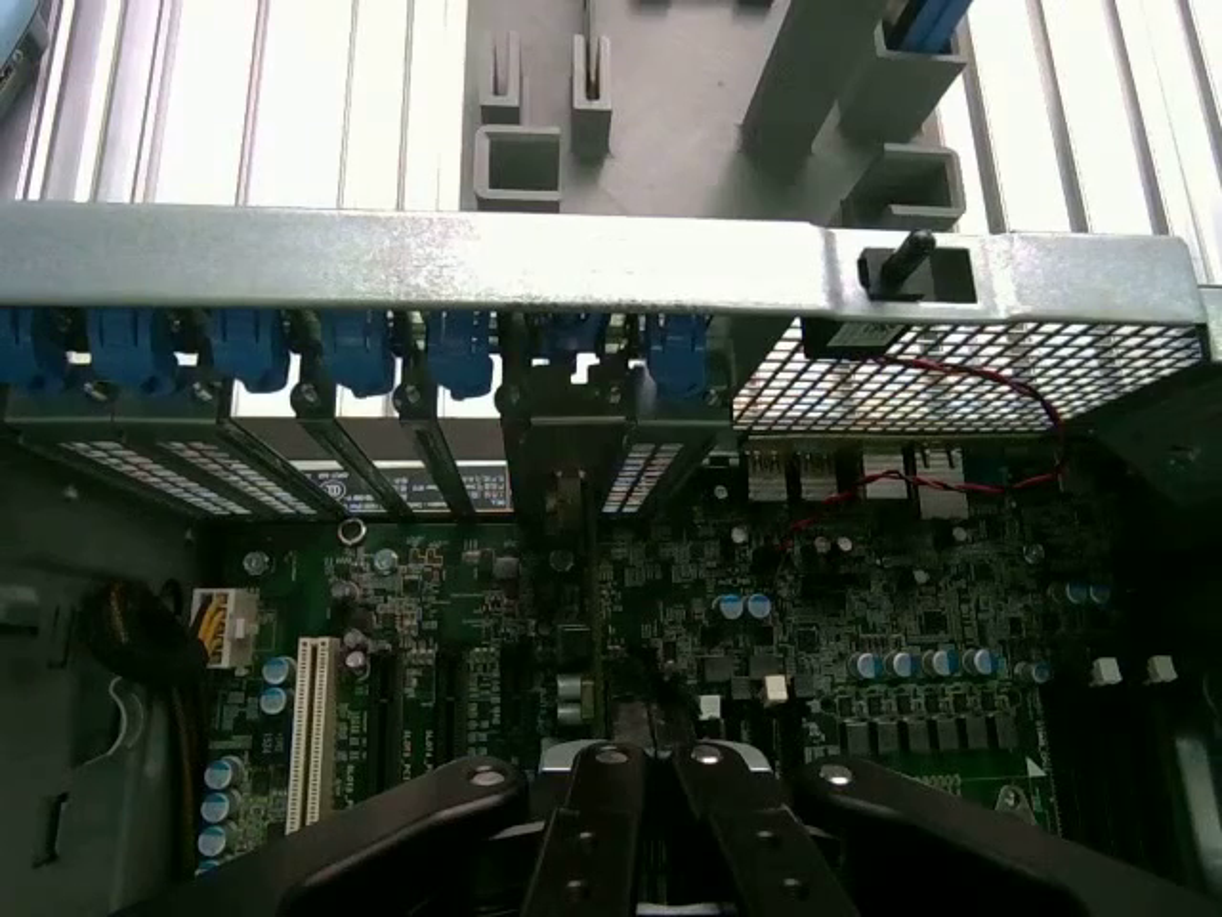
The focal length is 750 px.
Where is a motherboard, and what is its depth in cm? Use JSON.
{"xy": [888, 631], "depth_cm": 25.8}
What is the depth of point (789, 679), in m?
0.23
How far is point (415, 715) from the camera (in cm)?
23.7
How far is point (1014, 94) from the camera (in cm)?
34.9
